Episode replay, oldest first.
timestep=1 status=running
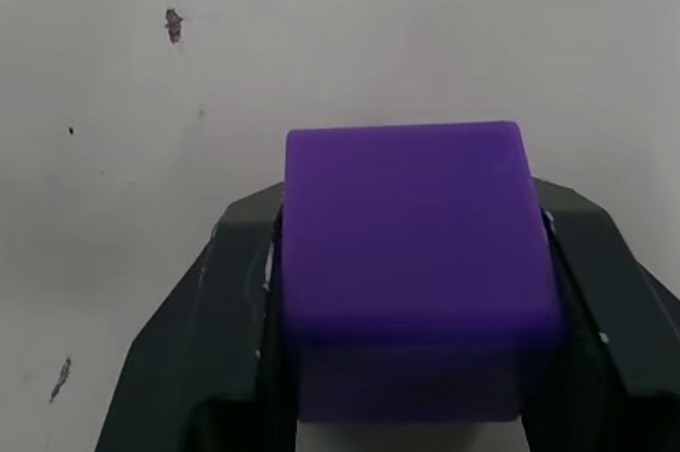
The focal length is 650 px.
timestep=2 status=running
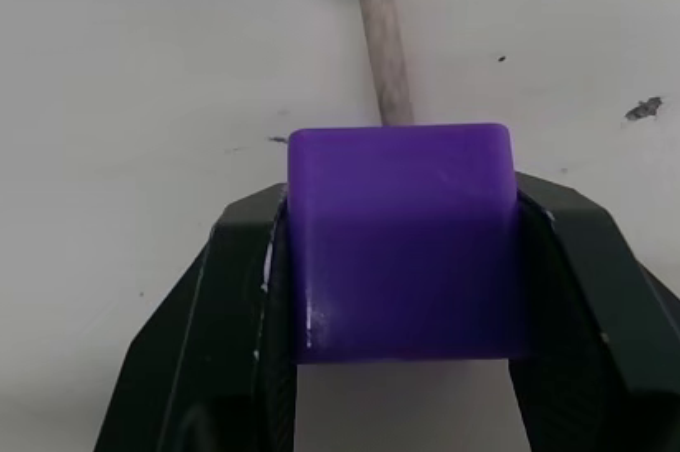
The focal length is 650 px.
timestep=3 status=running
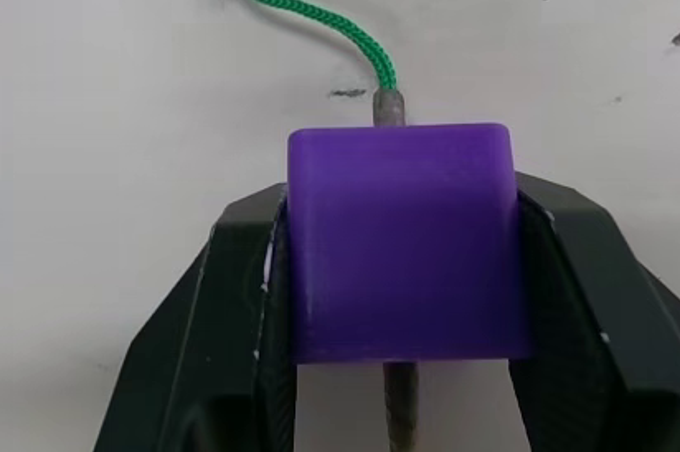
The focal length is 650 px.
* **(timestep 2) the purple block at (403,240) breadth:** 2.8 cm.
